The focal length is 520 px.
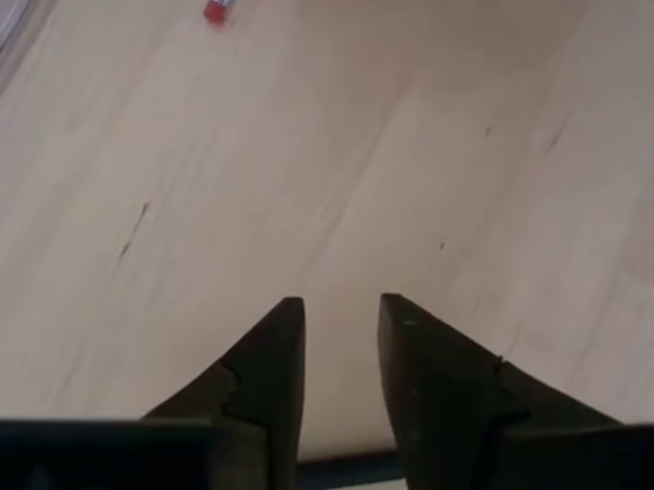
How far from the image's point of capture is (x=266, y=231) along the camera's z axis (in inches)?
7.26

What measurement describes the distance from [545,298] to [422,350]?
0.412 ft

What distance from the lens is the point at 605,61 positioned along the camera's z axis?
0.675 ft

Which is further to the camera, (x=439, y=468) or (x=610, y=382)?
(x=610, y=382)

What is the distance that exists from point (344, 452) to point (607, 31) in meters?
0.19

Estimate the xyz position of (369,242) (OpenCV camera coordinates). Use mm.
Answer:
(15, -1, 188)

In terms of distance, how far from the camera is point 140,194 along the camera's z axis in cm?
18.2

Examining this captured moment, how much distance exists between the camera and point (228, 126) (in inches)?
7.42

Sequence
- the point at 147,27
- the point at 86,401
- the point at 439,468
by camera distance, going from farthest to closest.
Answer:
the point at 147,27
the point at 86,401
the point at 439,468

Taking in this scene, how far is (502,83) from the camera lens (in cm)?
20.1

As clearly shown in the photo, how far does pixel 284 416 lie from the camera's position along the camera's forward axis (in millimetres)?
66

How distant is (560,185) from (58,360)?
7.53 inches

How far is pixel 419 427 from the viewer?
0.07m

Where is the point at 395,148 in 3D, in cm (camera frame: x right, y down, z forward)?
(2.5, -3.6, 19.4)

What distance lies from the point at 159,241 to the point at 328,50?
0.10 metres

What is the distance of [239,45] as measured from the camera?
194 mm

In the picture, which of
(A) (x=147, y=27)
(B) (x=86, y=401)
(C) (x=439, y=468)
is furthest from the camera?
(A) (x=147, y=27)

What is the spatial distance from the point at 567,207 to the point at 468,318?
0.06 metres

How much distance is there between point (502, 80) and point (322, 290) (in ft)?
0.35

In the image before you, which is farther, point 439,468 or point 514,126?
point 514,126

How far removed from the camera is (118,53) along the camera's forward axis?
7.42 inches

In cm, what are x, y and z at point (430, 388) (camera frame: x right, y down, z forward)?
(1.3, 1.9, 6.9)
